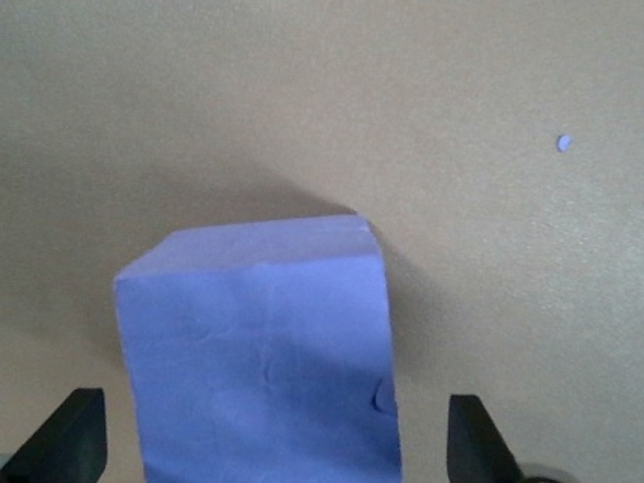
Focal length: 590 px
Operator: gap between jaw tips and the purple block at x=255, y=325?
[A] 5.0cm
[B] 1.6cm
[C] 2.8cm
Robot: [A] 5.0cm
